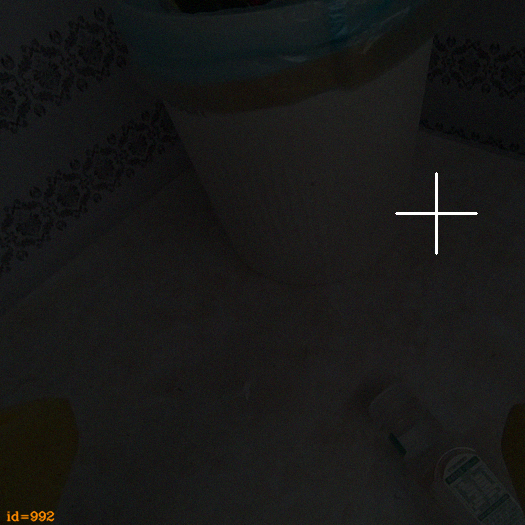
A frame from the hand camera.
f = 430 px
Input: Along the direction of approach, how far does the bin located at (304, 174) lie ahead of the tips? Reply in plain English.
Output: Close to 27.8 cm.
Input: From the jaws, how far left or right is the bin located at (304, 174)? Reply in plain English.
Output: Best guess: 1.2 cm right.
